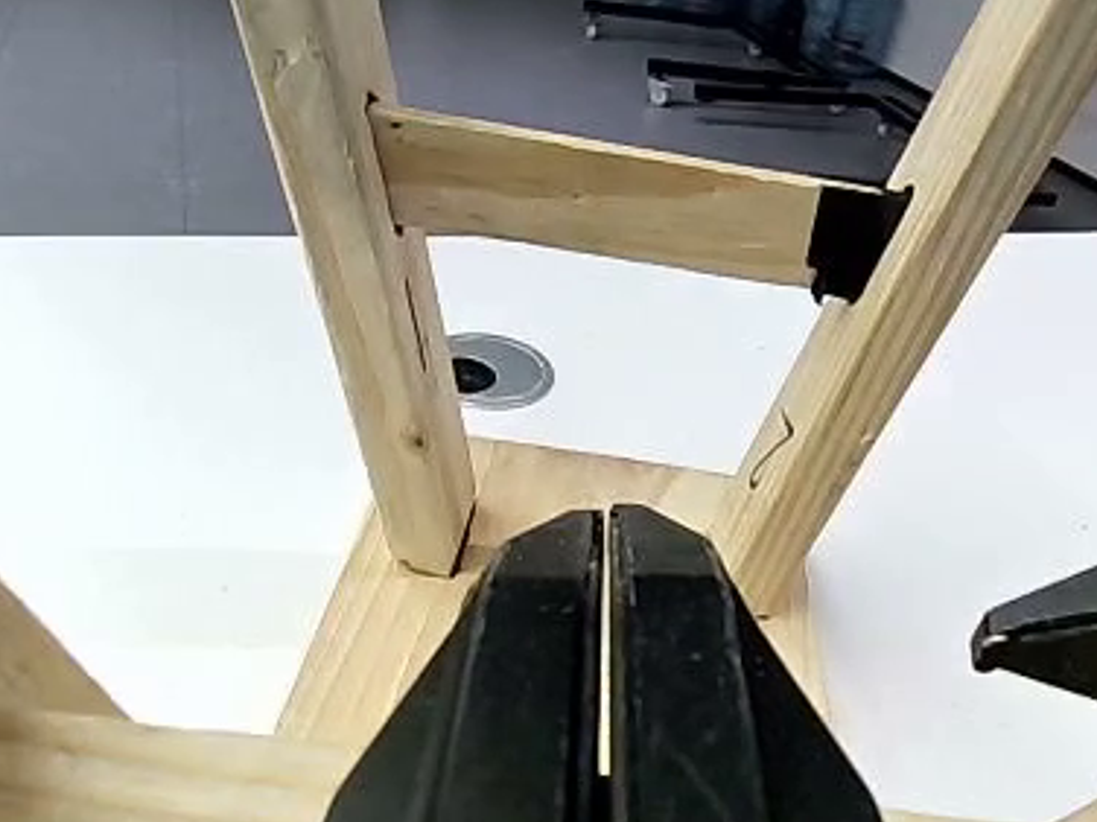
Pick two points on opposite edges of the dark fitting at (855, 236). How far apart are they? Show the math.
Actual span ≈ 2.6 cm
Edge pixels: (844, 300), (864, 191)
Span in the image = √((864 − 844)² + (300 − 191)²) = 111 px
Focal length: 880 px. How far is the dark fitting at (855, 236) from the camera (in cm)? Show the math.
Depth = focal length × actual span ÷ span in the image = 880 × 2.6 ÷ 111 = 20.6 cm
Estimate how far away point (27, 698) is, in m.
0.10
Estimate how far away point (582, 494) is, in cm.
30.6
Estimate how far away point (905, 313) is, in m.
0.21
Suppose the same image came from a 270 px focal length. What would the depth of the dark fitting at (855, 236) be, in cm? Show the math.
Depth = focal length × actual span ÷ span in the image = 270 × 2.6 ÷ 111 = 6.3 cm
